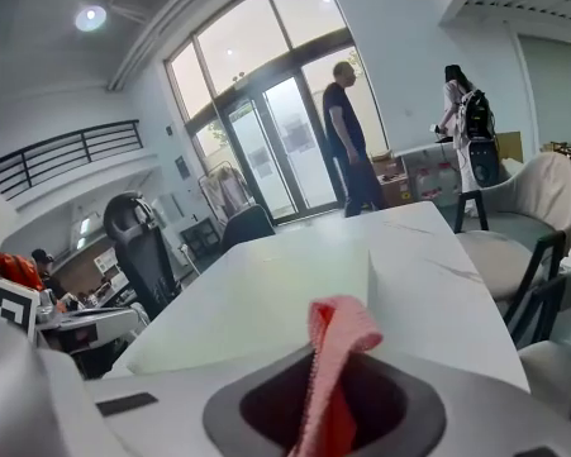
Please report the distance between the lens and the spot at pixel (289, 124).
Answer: 310 cm
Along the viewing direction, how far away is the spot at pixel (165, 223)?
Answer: 443 cm
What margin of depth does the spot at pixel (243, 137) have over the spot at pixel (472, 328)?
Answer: 339 cm
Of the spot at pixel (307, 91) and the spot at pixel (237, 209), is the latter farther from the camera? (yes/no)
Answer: Yes
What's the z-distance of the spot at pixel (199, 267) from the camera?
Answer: 380 cm
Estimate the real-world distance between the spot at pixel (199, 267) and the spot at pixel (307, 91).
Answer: 371 cm
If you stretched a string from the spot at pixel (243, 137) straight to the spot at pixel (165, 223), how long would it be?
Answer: 274 cm
